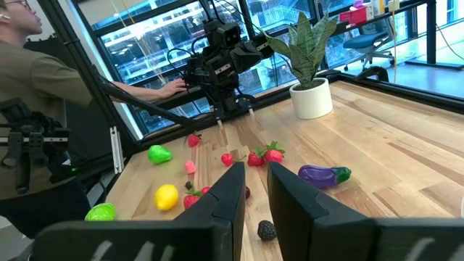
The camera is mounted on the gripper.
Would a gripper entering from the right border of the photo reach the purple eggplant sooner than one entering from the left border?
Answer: yes
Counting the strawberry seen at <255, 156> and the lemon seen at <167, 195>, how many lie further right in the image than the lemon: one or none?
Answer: one
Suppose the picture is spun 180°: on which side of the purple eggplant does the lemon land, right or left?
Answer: right
